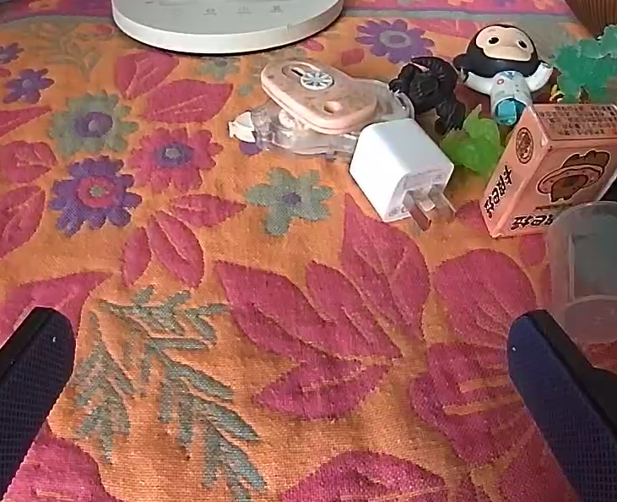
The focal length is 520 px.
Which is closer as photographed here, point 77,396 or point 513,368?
point 513,368

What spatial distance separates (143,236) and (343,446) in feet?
0.341

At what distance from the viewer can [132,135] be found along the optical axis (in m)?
0.224

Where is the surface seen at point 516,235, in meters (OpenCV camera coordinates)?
(0.082, -0.004, 0.195)

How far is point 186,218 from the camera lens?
0.193 m

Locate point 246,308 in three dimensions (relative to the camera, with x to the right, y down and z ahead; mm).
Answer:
(-20, 19, 170)

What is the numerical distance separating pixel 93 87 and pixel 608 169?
244 mm

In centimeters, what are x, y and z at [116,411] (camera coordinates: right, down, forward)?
(-5.6, 4.9, 14.3)

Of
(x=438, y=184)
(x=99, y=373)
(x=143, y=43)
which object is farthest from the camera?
(x=143, y=43)

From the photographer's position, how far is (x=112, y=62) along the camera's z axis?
0.260m

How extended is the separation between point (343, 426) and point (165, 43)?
225 millimetres

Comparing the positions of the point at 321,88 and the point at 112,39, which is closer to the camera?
the point at 321,88

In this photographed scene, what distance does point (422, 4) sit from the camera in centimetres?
32.8

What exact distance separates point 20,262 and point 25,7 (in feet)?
0.804

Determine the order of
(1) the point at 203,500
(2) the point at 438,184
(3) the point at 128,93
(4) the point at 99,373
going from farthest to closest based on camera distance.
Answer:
(3) the point at 128,93 > (2) the point at 438,184 > (4) the point at 99,373 > (1) the point at 203,500

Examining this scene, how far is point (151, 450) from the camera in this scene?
0.136 metres

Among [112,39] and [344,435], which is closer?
[344,435]

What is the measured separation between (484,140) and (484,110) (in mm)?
55

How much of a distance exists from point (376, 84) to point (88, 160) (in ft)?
0.442

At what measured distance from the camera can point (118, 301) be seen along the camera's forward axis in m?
0.168

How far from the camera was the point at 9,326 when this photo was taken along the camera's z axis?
0.509ft

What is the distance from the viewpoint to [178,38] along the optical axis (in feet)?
0.865

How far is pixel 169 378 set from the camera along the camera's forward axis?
152 mm
